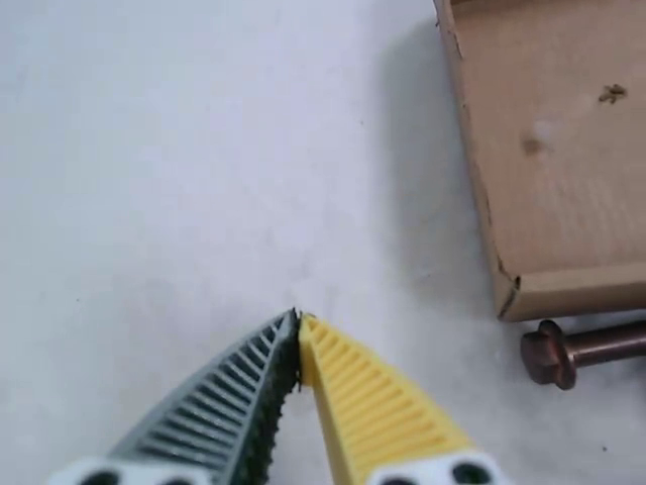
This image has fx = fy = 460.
In this image, the depth of the surface at (283,126) is roughly 7.5 inches.
The depth at the surface at (615,202) is 6.1 inches.
The surface at (399,363) is at a depth of 5.8 inches.
